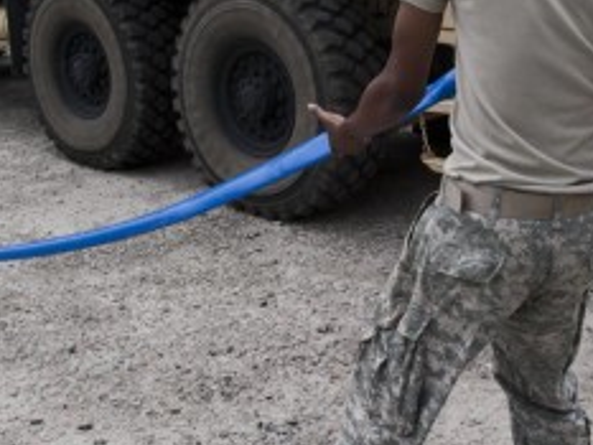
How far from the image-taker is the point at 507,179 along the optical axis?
5.64 feet

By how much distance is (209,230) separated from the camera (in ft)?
15.3

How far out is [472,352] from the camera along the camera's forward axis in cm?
189

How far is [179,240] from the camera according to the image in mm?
4517

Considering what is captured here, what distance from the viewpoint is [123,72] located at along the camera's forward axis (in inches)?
208

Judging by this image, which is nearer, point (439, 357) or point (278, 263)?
point (439, 357)

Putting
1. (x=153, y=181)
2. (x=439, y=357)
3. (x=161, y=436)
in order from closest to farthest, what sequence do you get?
1. (x=439, y=357)
2. (x=161, y=436)
3. (x=153, y=181)

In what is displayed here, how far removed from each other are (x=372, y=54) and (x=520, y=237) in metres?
2.69

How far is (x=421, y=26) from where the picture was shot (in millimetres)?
1770

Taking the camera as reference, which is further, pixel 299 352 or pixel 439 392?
pixel 299 352

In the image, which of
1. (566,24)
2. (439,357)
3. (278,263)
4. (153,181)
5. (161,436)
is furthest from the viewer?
(153,181)

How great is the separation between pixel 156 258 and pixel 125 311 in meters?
0.59

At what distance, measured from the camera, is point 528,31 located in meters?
1.64

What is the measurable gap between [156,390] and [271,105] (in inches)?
80.5

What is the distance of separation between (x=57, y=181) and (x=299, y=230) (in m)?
1.82

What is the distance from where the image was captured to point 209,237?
455cm

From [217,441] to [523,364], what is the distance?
120 cm

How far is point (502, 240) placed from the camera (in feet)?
5.72

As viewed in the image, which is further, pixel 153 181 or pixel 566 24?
pixel 153 181

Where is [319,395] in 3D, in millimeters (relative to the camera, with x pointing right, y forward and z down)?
(87, 3061, 600)

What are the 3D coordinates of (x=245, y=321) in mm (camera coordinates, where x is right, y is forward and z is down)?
(-202, 3611, 403)

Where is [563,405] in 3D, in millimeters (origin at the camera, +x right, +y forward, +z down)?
(631, 2014, 428)

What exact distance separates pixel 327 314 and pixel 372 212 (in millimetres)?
1276
